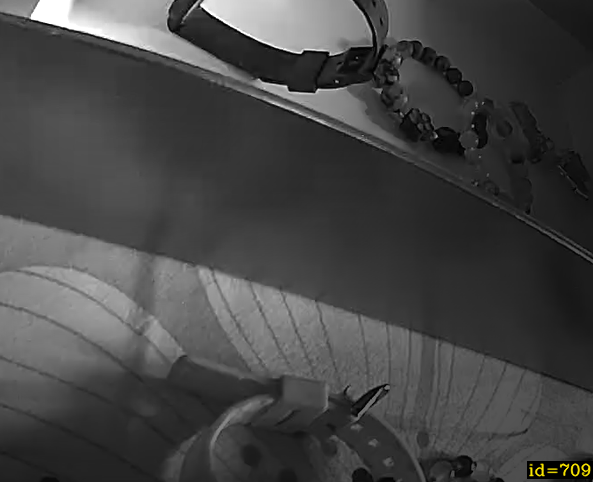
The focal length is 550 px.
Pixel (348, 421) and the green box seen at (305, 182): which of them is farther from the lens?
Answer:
pixel (348, 421)
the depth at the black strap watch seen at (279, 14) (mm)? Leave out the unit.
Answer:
218
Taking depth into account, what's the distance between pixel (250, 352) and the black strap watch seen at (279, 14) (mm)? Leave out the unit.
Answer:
144
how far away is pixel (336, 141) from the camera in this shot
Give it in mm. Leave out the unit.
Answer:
100
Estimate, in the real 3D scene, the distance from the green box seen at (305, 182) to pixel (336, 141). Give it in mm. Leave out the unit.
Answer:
16
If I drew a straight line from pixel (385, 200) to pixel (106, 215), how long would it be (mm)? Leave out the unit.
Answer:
69
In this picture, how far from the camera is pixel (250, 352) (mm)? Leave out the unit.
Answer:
152
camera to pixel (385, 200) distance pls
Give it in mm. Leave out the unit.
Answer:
116
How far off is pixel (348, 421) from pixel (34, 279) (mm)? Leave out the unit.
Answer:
91
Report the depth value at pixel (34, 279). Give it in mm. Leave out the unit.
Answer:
131
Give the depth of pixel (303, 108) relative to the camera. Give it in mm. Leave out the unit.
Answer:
95
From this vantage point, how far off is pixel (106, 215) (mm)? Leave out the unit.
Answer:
133
